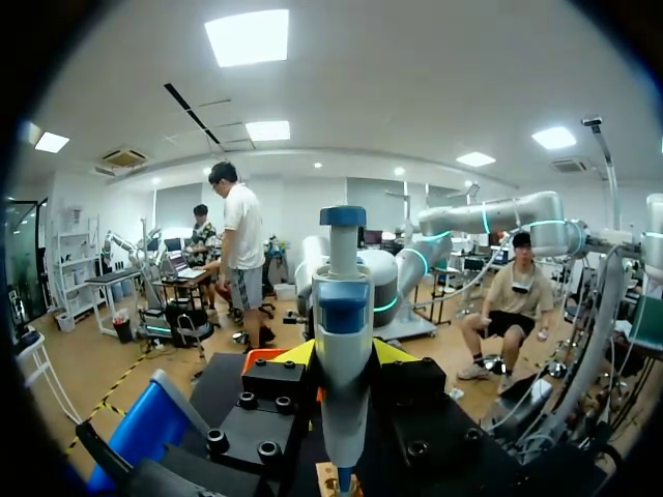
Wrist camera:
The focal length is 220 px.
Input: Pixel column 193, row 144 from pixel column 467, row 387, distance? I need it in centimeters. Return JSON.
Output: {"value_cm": 452.0}
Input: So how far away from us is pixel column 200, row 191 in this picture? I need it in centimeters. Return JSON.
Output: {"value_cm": 458.1}
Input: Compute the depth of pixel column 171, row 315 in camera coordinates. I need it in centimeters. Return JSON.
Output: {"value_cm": 111.5}
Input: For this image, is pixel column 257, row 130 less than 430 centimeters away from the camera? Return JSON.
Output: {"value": true}
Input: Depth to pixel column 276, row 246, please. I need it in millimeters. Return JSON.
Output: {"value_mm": 3928}
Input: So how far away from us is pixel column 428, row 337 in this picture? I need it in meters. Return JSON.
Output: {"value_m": 2.272}
